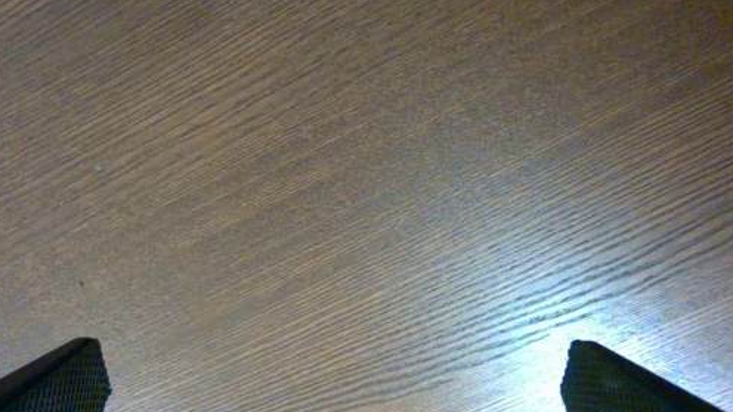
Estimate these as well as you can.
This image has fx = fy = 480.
Where along the depth axis is pixel 427,231, counting from the camera? 249 mm
Where along the depth axis is pixel 262,349, counting from the camera? 259 mm
Where along the depth axis is pixel 226,22, counting from the camera? 220 mm
Where along the depth axis is pixel 730,33, counting from the camera? 235 mm
